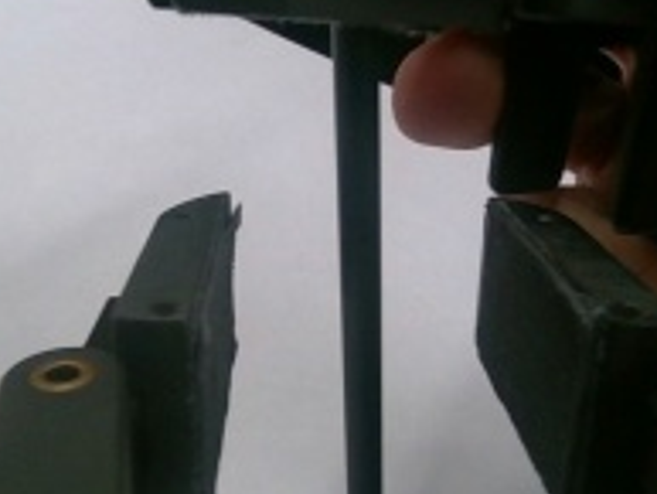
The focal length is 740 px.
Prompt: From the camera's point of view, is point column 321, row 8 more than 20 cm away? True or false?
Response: false

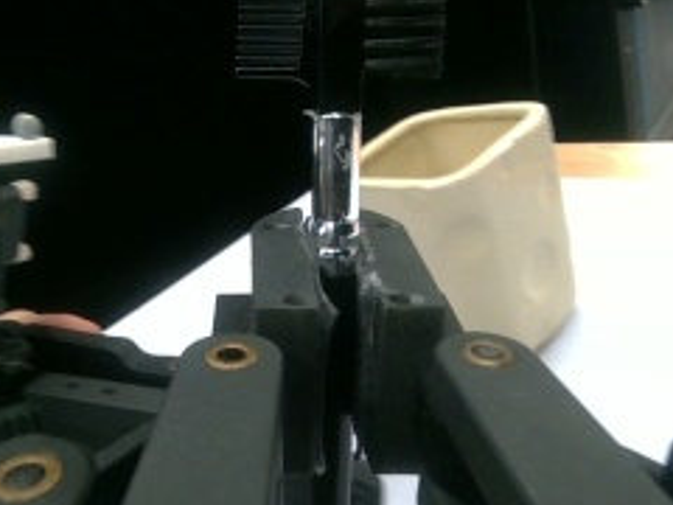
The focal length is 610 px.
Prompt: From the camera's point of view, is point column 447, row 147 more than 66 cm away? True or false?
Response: false

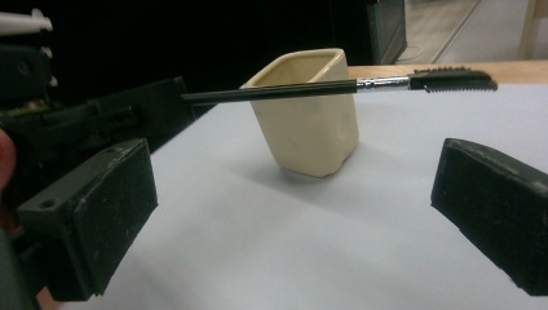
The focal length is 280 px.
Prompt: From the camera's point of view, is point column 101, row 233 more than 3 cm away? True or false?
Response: true

